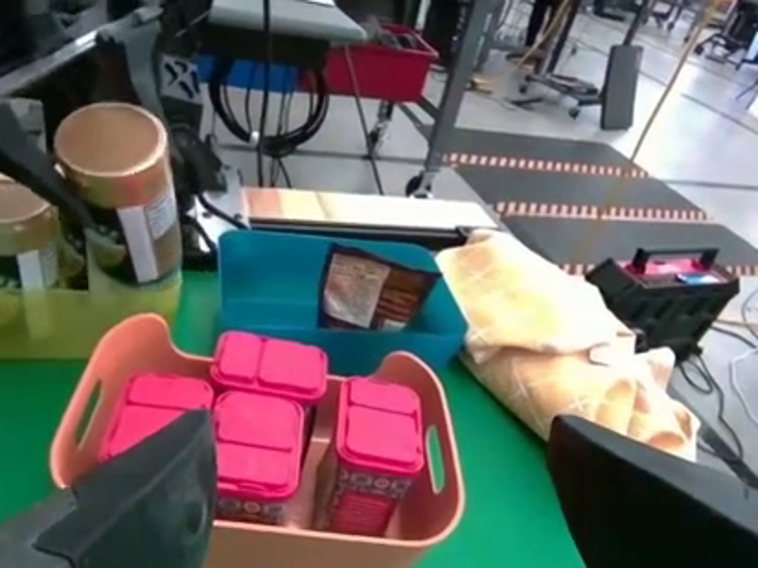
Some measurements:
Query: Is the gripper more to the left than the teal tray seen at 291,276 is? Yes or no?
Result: No.
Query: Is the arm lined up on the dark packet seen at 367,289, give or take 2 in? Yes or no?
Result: No.
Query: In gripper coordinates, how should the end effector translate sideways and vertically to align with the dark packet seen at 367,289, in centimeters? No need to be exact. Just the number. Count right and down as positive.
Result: (1, 7)
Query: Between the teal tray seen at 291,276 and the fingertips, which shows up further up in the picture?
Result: The teal tray seen at 291,276.
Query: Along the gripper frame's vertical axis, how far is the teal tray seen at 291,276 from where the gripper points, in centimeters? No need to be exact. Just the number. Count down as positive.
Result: 8
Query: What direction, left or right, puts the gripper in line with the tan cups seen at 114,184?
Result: left
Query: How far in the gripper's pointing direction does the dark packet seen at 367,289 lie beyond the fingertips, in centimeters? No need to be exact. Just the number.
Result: 33
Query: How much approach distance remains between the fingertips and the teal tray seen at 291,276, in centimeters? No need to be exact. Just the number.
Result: 41
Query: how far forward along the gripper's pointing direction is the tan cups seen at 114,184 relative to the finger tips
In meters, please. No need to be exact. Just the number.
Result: 0.23
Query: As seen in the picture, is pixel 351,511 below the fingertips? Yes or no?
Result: Yes.
